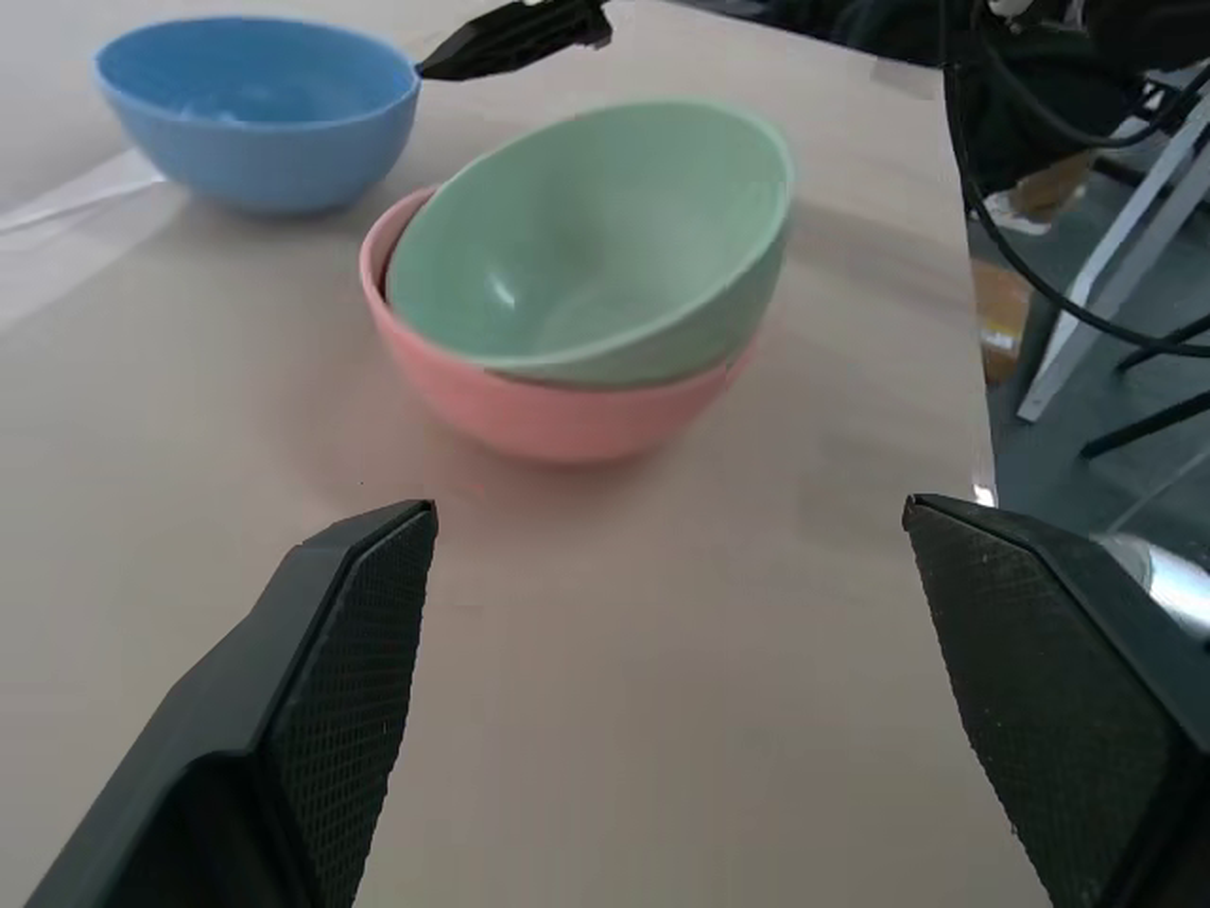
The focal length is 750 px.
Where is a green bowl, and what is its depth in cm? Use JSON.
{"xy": [602, 254], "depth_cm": 29.4}
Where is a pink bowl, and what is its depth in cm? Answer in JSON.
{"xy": [549, 424], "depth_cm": 20.9}
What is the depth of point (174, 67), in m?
0.343
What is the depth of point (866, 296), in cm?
36.8
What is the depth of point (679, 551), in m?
0.236
